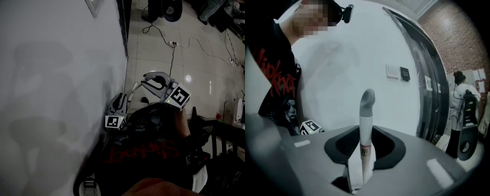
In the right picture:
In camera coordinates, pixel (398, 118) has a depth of 0.304 metres.
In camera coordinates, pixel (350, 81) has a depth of 0.270 metres.
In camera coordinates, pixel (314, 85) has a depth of 0.230 metres.
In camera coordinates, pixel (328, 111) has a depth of 0.238 metres.
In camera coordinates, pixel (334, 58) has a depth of 0.260 metres.
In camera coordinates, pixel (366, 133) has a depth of 0.094 metres.
